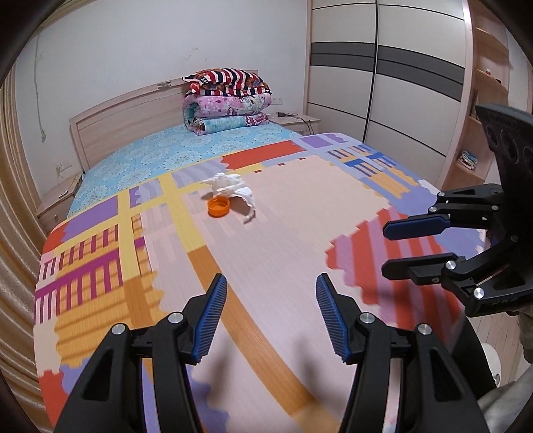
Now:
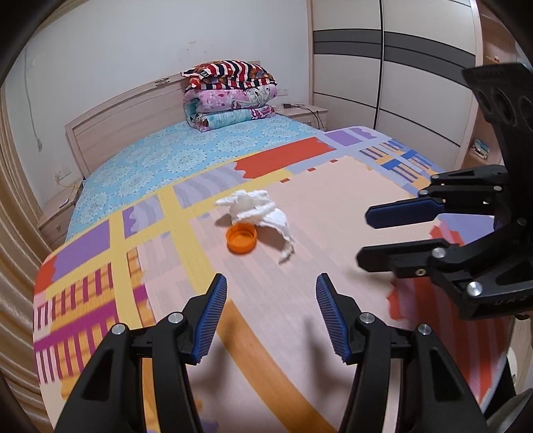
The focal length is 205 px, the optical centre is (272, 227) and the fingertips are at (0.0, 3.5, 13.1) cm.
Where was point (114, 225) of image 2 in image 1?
[121, 199]
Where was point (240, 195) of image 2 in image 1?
[220, 176]
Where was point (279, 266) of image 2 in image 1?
[243, 225]
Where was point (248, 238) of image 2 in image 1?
[223, 206]
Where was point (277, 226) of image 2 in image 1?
[243, 196]
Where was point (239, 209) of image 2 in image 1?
[218, 186]
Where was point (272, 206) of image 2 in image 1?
[242, 184]
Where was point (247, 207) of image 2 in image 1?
[224, 185]
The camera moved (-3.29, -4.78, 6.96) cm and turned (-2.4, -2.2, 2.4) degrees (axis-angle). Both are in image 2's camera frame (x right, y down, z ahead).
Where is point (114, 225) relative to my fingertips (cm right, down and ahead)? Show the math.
Match in image 1: (121, 199)
Lens distortion: too large to triangulate
Estimated depth ≈ 22.7 cm
Right of the camera ≈ -22.4 cm
Down from the camera ≈ -0.4 cm
From the fingertips = (right, down, depth) − fingertips = (-22.4, -0.4, 22.7) − (0.0, 3.5, 13.1) = (-22.4, -3.9, 9.6) cm
Between the fingers? no
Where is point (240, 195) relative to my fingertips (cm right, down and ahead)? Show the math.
Match in image 1: (220, 176)
Lens distortion: too large to triangulate
Estimated depth ≈ 20.2 cm
Right of the camera ≈ -3.2 cm
Down from the camera ≈ -3.3 cm
From the fingertips = (right, down, depth) − fingertips = (-3.2, -3.3, 20.2) − (0.0, 3.5, 13.1) = (-3.2, -6.8, 7.1) cm
Between the fingers? no
